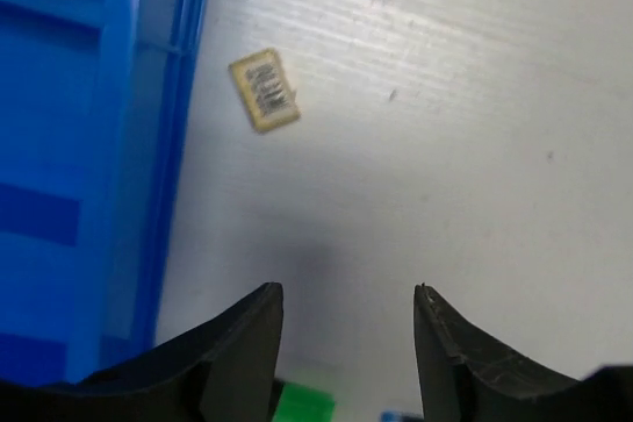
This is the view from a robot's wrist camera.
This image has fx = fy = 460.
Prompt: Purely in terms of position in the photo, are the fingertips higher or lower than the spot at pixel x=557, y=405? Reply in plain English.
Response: The fingertips are higher in the photo.

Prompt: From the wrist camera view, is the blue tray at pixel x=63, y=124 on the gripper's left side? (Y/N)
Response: Y

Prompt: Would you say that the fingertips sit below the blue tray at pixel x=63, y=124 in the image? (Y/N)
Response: Y.

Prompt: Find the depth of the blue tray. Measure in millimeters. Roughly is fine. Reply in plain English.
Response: Approximately 215 millimeters.

